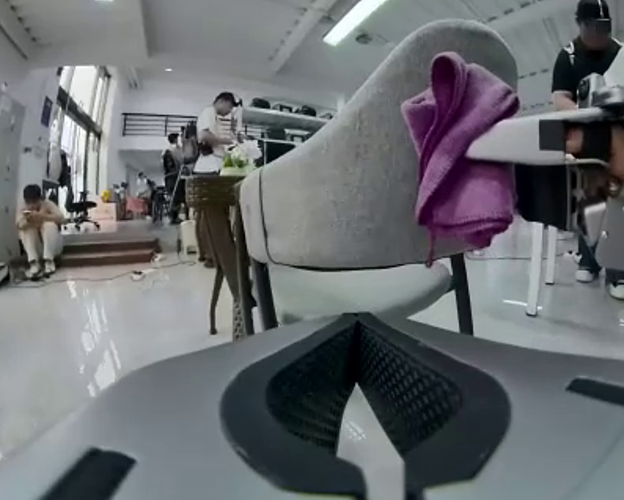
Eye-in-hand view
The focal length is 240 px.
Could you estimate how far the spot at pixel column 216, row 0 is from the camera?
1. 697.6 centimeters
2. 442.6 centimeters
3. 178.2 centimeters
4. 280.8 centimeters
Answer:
3
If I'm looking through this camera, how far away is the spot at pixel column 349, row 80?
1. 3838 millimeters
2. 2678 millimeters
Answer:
1
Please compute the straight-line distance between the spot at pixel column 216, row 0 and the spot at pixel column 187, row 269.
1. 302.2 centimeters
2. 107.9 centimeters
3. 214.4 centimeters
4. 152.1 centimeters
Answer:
1
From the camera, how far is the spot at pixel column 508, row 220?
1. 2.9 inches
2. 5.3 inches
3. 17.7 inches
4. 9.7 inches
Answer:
2
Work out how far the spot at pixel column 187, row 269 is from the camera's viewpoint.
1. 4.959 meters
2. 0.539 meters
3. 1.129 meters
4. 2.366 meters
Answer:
4
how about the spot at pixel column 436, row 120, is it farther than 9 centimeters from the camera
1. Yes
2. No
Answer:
1
